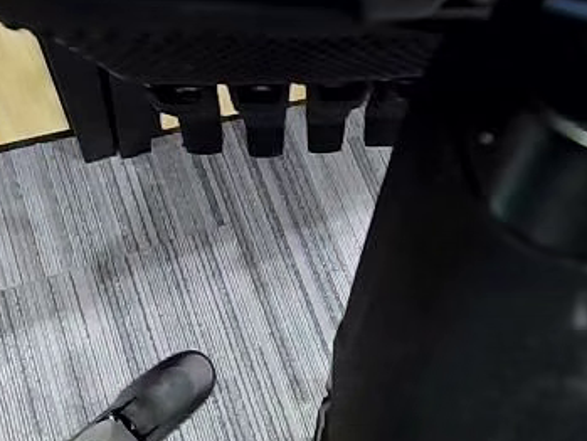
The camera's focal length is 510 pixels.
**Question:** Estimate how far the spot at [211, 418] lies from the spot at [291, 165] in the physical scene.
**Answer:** About 34.8 centimetres.

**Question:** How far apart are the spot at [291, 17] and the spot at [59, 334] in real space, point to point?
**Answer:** About 65.3 centimetres.

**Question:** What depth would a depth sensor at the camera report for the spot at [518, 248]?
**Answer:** About 4.9 centimetres.

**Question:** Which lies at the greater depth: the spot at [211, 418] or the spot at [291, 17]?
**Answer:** The spot at [211, 418].

